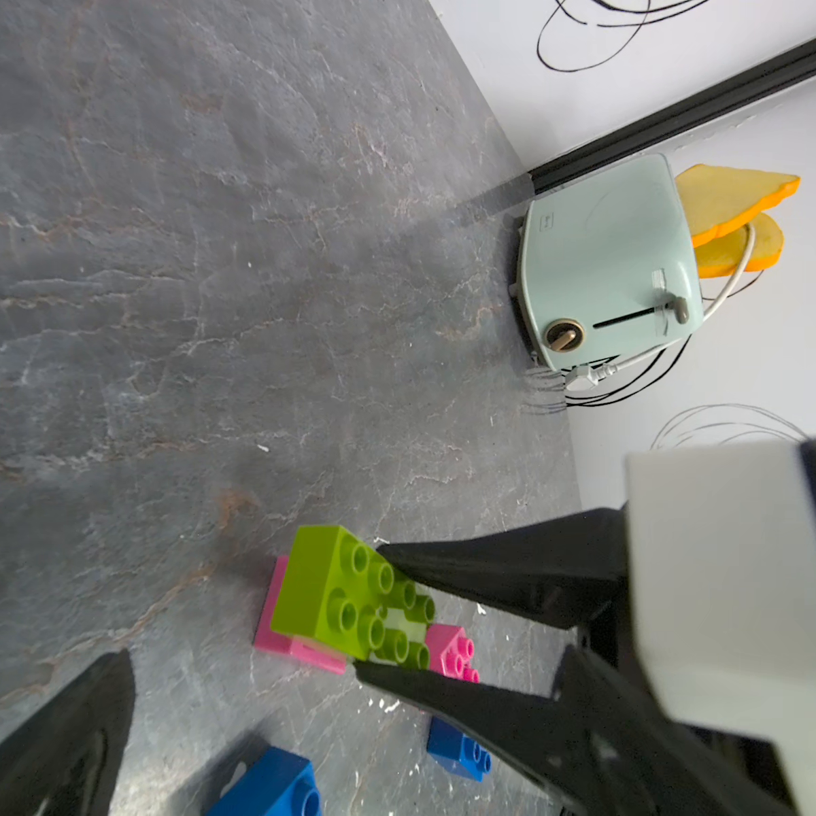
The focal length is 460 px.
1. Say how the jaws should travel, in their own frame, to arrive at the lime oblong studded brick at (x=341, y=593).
Left by 1 mm, down by 21 mm, forward by 39 mm.
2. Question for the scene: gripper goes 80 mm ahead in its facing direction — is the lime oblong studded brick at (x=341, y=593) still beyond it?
No.
